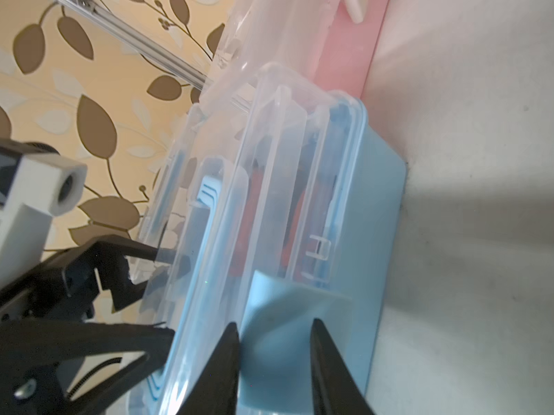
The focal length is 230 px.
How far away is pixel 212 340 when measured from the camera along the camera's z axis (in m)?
0.112

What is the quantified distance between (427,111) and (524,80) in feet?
0.154

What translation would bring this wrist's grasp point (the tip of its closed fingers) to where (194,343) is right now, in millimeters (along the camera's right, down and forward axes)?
(-35, 11, 14)

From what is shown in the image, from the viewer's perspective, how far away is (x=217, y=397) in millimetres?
62

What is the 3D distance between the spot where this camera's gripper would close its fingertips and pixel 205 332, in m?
0.034

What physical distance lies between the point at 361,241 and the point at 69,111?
0.775 m

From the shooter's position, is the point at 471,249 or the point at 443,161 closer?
the point at 471,249

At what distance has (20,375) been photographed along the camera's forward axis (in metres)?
0.113

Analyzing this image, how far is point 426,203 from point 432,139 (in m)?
0.043

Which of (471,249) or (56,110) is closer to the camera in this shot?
(471,249)

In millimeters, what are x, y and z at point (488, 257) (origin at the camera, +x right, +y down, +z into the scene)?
(110, 24, 128)

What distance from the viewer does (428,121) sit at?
169 millimetres

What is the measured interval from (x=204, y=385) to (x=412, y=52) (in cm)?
24.8

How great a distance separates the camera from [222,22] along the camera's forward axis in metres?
0.568

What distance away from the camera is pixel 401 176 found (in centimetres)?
16.6

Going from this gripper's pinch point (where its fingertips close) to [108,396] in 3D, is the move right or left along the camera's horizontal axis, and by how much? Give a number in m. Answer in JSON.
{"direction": "left", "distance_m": 0.097}

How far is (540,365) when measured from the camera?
10.6 cm

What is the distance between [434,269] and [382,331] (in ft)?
0.165

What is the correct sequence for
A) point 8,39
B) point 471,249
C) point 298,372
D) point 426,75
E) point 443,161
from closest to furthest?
point 298,372, point 471,249, point 443,161, point 426,75, point 8,39

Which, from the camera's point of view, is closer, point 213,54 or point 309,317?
point 309,317

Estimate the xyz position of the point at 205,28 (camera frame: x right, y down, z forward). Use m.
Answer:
(-0.187, -0.434, 0.591)

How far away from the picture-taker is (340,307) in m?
0.097

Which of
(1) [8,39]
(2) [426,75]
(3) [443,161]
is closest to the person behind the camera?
(3) [443,161]

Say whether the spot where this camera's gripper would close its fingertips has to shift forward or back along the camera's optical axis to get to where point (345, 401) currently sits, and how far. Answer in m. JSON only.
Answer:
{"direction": "back", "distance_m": 0.034}

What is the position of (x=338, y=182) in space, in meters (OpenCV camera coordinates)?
(0.033, -0.013, 0.129)

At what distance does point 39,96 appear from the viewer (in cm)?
54.3

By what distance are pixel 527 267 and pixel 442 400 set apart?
0.247 feet
